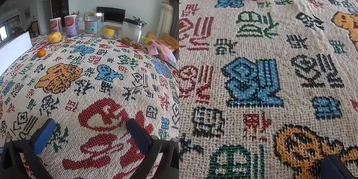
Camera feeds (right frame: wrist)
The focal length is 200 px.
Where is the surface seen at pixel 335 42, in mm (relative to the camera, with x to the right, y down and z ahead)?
(70, -48, 196)

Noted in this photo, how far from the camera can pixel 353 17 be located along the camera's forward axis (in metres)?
0.243

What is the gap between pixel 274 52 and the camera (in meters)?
0.173

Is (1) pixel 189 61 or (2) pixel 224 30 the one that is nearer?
(1) pixel 189 61

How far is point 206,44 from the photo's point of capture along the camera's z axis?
0.173m

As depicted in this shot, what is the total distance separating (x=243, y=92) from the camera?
0.141m

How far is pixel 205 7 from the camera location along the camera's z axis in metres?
0.219

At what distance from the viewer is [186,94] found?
13.4 centimetres

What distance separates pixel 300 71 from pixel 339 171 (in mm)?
89

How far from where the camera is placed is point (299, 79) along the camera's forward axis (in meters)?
0.156

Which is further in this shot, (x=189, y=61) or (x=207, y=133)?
(x=189, y=61)

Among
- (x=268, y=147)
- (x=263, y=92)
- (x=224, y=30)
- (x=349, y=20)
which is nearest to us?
(x=268, y=147)

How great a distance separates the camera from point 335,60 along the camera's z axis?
0.176 meters

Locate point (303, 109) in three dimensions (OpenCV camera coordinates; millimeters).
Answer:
(24, 14, 137)

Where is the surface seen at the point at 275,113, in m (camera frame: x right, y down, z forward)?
(0.005, 0.016, 0.132)

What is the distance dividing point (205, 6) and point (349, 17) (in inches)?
7.23

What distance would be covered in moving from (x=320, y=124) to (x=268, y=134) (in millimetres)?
37

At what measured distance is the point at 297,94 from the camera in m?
0.146

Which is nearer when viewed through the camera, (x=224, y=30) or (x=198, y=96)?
(x=198, y=96)

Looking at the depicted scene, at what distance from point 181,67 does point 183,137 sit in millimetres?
63

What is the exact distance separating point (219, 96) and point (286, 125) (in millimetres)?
50

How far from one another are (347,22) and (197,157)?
0.222 metres

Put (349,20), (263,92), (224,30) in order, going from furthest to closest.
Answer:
(349,20)
(224,30)
(263,92)
